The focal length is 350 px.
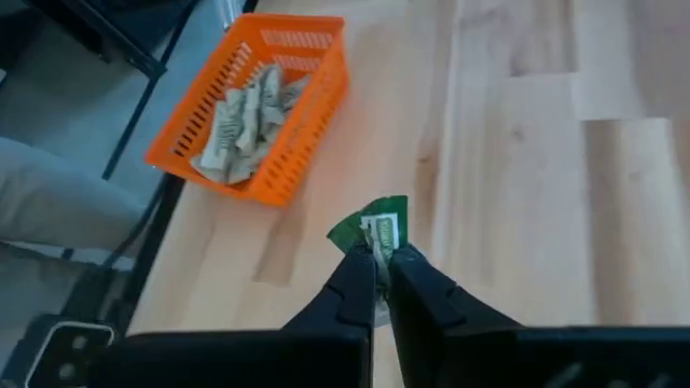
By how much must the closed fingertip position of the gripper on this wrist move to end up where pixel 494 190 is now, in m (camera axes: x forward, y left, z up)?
(0.116, -0.083, 0.022)

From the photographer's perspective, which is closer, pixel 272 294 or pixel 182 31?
pixel 272 294

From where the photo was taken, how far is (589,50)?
0.804 ft

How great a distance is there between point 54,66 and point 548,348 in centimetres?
265.8

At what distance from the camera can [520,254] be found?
204 mm

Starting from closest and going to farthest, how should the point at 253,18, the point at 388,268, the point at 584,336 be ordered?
the point at 584,336 → the point at 388,268 → the point at 253,18

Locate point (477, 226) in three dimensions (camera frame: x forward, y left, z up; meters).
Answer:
(0.219, -0.080, -0.020)

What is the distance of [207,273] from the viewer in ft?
0.889

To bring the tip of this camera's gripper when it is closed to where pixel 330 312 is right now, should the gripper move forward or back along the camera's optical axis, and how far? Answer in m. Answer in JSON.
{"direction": "back", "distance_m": 0.045}

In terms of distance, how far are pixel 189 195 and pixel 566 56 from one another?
32.3cm

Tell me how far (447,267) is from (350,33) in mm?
242

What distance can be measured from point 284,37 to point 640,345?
0.314 m

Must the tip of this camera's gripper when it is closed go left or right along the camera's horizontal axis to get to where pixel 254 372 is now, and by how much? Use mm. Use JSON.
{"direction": "left", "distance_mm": 20}

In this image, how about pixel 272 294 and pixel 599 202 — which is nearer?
pixel 599 202

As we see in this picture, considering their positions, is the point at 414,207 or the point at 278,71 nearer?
the point at 414,207

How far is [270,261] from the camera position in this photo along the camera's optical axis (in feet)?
0.845

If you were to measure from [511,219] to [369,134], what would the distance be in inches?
4.82

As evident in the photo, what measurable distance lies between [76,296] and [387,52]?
1.026ft

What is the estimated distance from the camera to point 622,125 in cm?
21.6

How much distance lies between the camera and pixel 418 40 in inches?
11.95

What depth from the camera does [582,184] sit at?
0.685 feet

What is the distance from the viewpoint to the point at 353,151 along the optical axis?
0.903ft

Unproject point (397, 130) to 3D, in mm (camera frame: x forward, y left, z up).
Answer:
(270, -37, 49)

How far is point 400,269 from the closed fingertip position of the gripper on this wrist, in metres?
0.025

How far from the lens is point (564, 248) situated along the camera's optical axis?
0.198m

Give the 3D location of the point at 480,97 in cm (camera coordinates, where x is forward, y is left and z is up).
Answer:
(25.8, -9.7, 7.2)

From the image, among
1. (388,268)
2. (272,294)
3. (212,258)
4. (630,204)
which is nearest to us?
(388,268)
